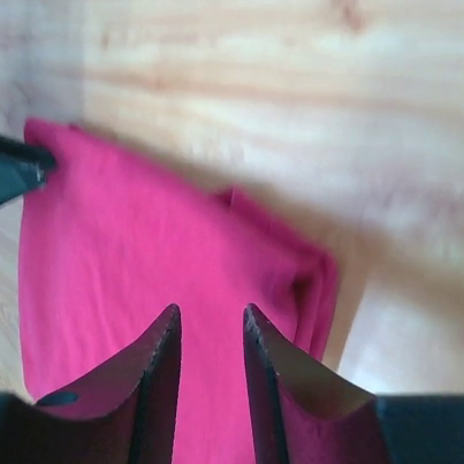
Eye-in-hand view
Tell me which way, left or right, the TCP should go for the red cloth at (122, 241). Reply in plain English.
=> left
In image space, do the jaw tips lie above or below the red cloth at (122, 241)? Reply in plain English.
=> In the picture, the jaw tips are below the red cloth at (122, 241).
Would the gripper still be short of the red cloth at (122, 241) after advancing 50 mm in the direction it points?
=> yes
